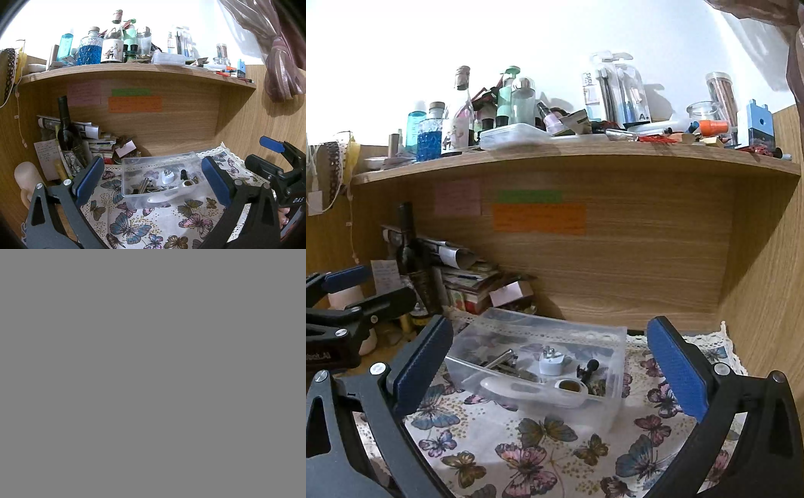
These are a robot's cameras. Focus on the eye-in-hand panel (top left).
[request] What's the distance to the dark bottle located at (66, 126) from the camera position in meters?
[reply] ~0.237m
[request] So how far is the white plug adapter located at (168, 177) from the silver metal cylinder located at (144, 185) in meters?
[reply] ~0.083m
[request] For this photo, is the shelf located at (134, 69) or the white plug adapter located at (168, 177) closer to the camera?
[reply] the shelf
